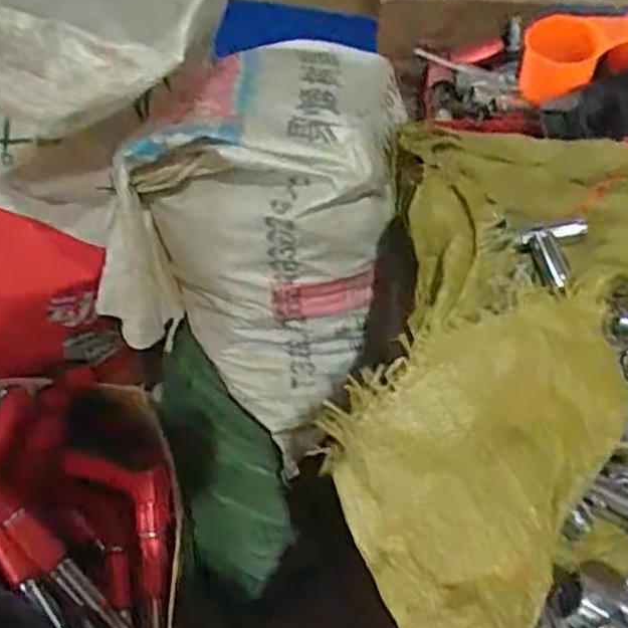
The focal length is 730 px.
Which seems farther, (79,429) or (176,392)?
(176,392)

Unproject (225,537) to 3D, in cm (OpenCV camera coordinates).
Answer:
(-11.7, 29.5, 95.7)

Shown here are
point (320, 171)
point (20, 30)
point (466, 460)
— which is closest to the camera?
point (466, 460)

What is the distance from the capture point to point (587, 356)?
44.2 cm

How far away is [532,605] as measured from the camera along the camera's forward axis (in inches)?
15.87

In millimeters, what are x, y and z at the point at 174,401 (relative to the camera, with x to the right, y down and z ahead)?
(-179, 112, 931)

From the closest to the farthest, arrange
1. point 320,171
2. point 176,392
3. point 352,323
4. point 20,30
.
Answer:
point 20,30 < point 320,171 < point 352,323 < point 176,392

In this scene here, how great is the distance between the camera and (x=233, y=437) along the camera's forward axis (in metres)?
0.89

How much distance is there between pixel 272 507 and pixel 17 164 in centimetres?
55.4

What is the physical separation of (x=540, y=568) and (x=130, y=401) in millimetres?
524

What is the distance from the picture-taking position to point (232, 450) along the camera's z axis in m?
0.90

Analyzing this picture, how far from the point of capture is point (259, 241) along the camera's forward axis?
2.177 ft

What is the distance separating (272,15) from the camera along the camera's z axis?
1.20 meters

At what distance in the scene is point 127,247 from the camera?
0.68 meters

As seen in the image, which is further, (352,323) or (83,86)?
(352,323)

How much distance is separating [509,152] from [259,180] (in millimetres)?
257

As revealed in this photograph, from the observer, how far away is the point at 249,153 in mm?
604

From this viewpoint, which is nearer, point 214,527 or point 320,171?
point 320,171

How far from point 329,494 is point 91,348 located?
1.119 feet

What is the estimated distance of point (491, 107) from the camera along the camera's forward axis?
808 mm

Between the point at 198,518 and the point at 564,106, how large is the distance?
0.68 meters

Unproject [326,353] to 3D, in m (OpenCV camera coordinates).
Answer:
(0.013, 0.041, 0.757)

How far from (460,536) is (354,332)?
0.37 metres
